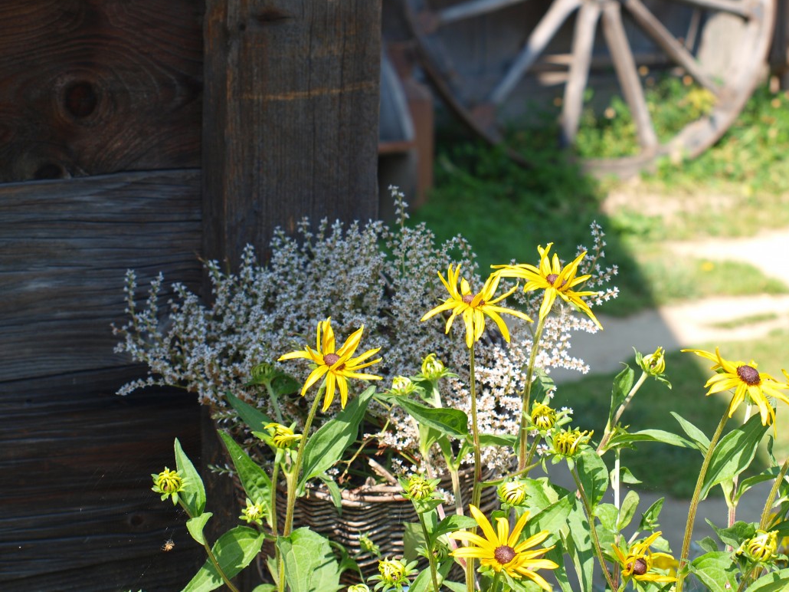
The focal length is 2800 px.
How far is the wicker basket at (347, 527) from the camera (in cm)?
282.4
